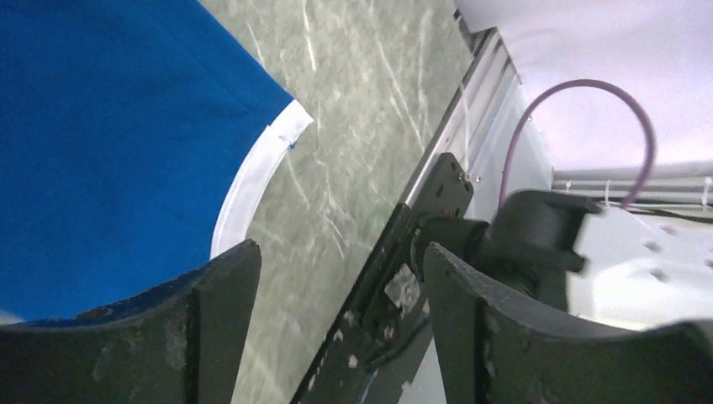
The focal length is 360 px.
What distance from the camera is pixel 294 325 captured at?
272 mm

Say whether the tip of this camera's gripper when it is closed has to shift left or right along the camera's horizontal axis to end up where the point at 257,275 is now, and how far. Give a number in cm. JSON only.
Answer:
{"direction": "left", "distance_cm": 3.4}

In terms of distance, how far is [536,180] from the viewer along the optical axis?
549 millimetres

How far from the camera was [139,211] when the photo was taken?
0.637ft

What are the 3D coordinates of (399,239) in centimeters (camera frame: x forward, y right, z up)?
(33.8, 4.1, -3.3)

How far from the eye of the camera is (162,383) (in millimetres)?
74

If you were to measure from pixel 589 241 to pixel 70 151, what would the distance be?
0.977 ft

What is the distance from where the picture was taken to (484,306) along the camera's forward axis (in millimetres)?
82

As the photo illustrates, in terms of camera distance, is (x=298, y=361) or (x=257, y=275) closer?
(x=257, y=275)

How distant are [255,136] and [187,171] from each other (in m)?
0.05

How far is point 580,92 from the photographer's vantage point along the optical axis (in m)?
0.46

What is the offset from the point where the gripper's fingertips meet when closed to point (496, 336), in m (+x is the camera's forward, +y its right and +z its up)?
(-0.075, 0.035, -0.010)

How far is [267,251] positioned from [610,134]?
482mm

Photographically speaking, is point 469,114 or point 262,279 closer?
point 262,279

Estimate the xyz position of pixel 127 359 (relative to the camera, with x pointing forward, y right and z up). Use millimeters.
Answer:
(63, -40, -27)

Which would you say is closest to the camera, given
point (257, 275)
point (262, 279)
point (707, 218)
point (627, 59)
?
point (257, 275)

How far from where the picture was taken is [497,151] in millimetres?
461

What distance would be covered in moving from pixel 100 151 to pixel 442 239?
25.3 centimetres

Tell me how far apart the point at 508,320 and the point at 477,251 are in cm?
21.7

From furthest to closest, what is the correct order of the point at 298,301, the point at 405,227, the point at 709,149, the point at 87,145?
1. the point at 709,149
2. the point at 405,227
3. the point at 298,301
4. the point at 87,145

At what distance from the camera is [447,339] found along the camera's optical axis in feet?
0.37

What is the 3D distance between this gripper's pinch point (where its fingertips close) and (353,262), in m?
0.16

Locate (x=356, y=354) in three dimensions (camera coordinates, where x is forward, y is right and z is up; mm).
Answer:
(315, 1, -131)

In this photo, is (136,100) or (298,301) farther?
(298,301)

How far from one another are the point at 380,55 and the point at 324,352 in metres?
0.26

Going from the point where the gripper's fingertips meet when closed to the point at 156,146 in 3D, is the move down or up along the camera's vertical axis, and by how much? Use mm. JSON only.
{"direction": "up", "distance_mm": 49}

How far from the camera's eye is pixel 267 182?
240 millimetres
